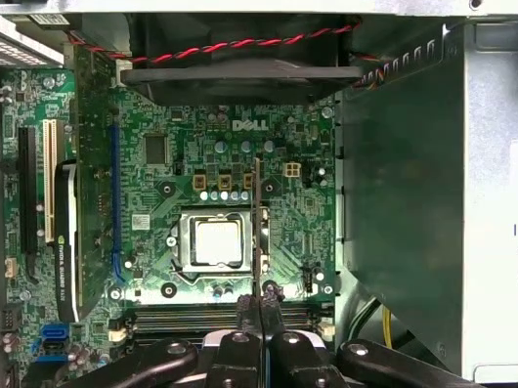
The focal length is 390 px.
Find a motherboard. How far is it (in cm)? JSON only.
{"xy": [177, 187], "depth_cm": 28.5}
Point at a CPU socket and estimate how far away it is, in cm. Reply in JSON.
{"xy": [213, 237], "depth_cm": 28.1}
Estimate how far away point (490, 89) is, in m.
0.15
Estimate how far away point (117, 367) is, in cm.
9.5
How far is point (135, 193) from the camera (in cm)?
28.4
